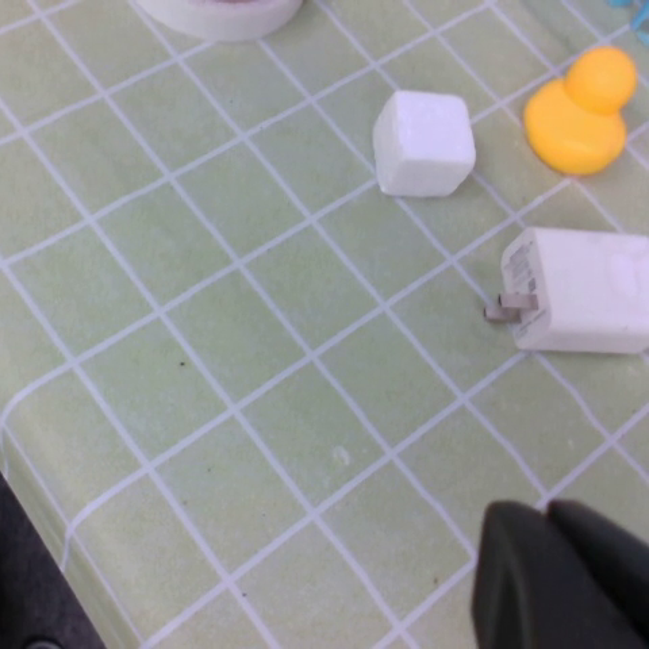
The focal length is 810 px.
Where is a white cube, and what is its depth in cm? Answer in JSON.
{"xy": [426, 142], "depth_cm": 33.8}
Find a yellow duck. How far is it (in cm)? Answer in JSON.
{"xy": [582, 111], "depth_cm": 36.3}
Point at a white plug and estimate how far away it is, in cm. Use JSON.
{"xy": [584, 290], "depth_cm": 32.1}
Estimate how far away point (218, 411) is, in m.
0.306
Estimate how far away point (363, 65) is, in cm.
38.4
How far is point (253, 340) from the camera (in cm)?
32.0
